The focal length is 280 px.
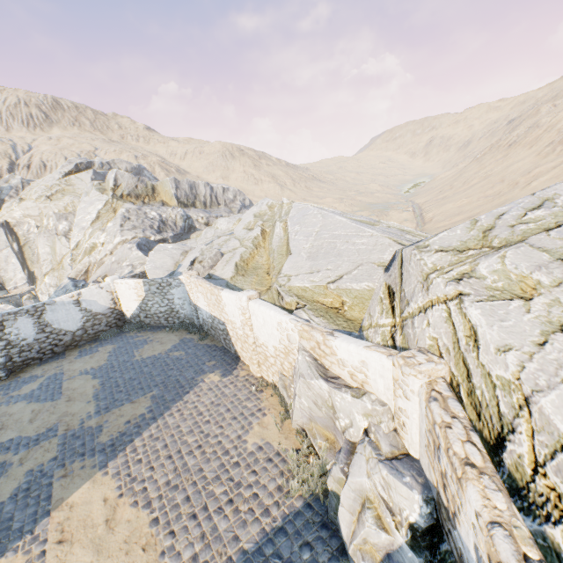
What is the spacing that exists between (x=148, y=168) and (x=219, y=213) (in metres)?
45.0

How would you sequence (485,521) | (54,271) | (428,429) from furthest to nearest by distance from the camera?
(54,271), (428,429), (485,521)

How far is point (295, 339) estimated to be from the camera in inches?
315

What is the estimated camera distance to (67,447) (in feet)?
28.3

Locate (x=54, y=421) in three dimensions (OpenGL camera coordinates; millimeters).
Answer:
(-7996, -4934, -9898)

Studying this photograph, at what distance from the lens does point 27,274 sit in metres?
36.3

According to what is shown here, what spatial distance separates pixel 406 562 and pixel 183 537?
4334mm

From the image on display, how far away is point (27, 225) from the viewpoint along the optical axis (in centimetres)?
3766

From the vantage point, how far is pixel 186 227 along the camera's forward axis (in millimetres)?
32781

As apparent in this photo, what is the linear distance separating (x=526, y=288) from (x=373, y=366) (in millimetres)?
3188

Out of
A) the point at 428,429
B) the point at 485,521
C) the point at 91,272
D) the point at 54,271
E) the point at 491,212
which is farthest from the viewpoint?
the point at 54,271

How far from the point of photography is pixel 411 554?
13.2ft

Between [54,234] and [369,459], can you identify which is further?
[54,234]

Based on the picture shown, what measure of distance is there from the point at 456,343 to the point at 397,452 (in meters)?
2.32

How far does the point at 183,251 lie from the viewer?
2053cm

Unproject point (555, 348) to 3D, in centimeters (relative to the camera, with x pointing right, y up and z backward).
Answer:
(411, -101, -422)

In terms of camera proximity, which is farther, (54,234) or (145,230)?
(54,234)

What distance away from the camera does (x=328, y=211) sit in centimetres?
1741

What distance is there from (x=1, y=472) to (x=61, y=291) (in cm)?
1908

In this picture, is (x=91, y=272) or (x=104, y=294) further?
(x=91, y=272)

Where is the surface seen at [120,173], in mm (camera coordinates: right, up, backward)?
(-19373, 13004, -33969)

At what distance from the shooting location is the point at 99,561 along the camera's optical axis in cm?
555

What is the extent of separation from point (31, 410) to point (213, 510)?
30.4 ft
